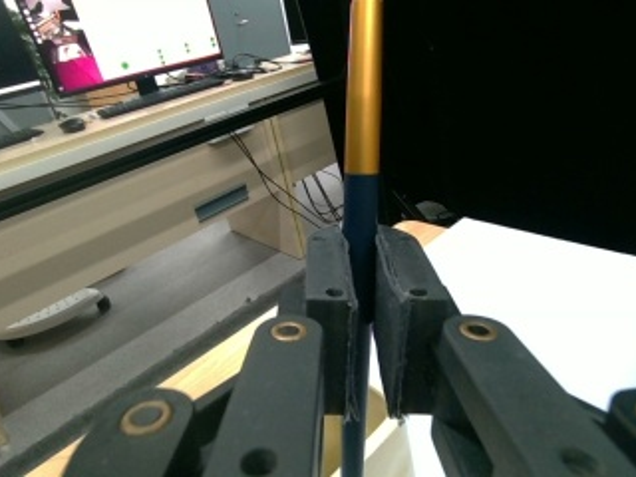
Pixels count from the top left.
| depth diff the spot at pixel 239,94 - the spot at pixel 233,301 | -0.28 m |
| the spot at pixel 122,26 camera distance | 1.48 m |
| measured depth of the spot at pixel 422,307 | 0.07 m |
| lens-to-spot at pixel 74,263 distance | 1.27 m |
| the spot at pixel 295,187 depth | 1.71 m |
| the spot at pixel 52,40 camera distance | 1.39 m |
